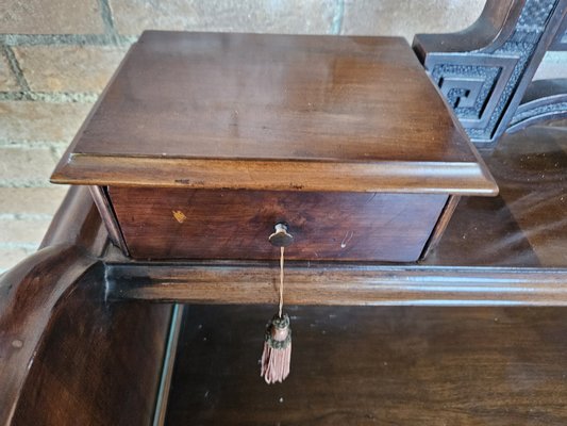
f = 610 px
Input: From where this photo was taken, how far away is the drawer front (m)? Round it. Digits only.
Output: 0.42
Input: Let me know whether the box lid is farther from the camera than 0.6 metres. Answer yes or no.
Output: No
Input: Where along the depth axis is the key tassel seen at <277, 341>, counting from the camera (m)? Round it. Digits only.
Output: 0.46
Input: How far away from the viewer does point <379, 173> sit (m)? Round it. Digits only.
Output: 0.39
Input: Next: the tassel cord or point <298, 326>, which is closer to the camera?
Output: tassel cord
